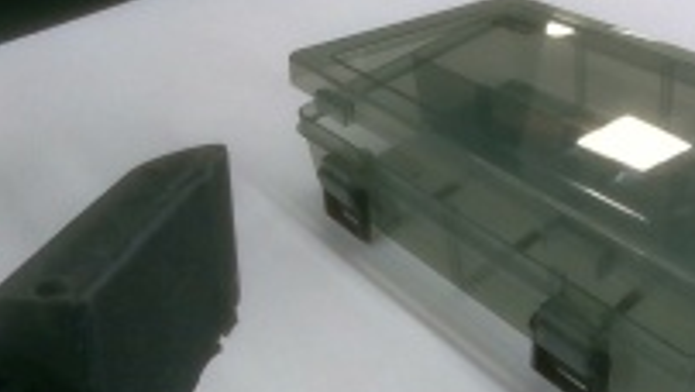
Prompt: What depth would a depth sensor at the camera report for the box seen at (600, 187)?
Response: about 11.4 inches

Prompt: So how much further back is pixel (43, 53) than pixel (304, 211), then?
Response: about 6.8 inches

Prompt: Judge whether pixel (342, 153) lies more than 30 inches away from the camera. True or false?
Response: false

Prompt: Quick check: how far is the box seen at (600, 187) from pixel (56, 84)?
Response: about 13.1 inches

Prompt: How far into the scene is pixel (682, 149), counting from the camera?
Response: about 12.2 inches

Prompt: Of pixel (466, 355) and pixel (56, 84), which has the smaller depth?
Response: pixel (466, 355)

